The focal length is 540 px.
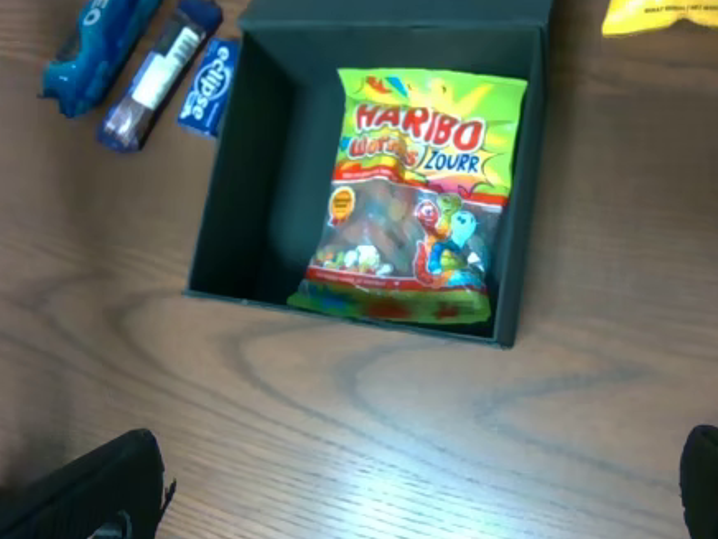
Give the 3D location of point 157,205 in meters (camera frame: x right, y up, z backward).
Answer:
(-0.167, 0.054, -0.465)

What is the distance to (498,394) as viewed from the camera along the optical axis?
13.49 inches

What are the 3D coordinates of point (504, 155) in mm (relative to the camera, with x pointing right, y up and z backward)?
(95, 73, -338)

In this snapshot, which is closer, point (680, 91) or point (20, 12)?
point (680, 91)

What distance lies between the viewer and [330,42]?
0.36m

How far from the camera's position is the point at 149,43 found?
49.7 cm

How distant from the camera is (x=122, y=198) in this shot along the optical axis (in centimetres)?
47.9

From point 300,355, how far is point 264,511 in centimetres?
11.4

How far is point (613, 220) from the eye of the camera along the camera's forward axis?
0.33 m

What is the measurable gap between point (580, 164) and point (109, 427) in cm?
41.2

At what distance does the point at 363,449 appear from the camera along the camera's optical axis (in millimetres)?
370

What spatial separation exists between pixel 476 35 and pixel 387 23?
5.4cm

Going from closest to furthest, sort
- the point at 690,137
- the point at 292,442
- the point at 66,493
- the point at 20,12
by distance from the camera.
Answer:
the point at 66,493 < the point at 690,137 < the point at 292,442 < the point at 20,12

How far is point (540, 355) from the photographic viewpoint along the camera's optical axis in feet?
1.11

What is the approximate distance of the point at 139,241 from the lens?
466mm

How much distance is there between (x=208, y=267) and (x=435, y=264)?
148 mm

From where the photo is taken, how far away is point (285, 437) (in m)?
0.39

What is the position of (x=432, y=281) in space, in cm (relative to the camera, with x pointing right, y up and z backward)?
(4.8, -0.8, -34.5)

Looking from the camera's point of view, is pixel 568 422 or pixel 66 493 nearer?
pixel 66 493

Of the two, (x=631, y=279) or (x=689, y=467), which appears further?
(x=631, y=279)

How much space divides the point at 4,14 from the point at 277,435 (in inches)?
20.05

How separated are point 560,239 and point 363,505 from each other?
0.22 meters

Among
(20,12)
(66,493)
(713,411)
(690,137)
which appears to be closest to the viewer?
(66,493)
